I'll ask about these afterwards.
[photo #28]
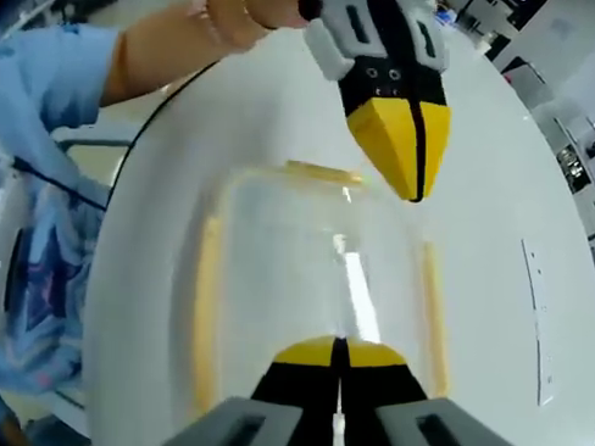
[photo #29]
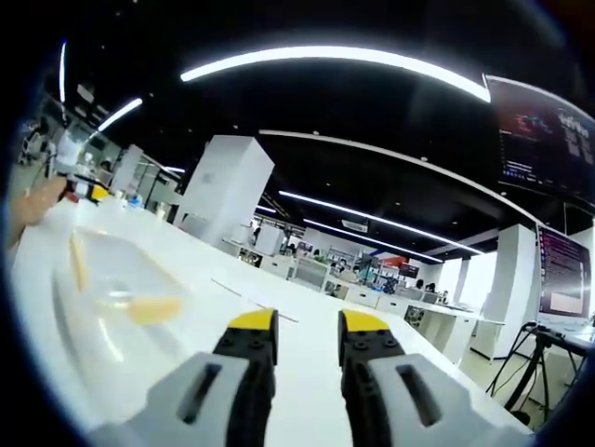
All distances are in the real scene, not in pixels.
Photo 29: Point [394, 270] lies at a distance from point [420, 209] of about 178.9 centimetres.
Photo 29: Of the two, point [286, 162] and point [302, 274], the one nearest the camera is point [302, 274].
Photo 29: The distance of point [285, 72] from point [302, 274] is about 260.7 centimetres.
